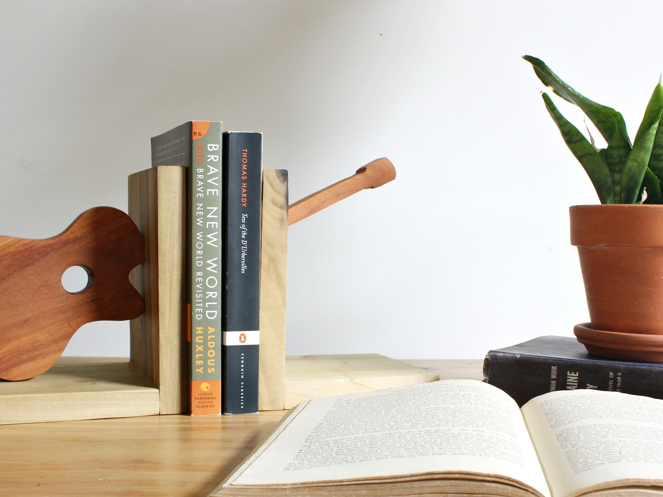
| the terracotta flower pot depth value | 0.59 m |
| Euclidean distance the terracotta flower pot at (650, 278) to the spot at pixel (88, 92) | 0.53 m |
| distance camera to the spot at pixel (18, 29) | 0.79 m |
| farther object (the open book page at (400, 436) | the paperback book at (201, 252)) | the paperback book |
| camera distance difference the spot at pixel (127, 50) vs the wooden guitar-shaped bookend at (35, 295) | 0.21 m |
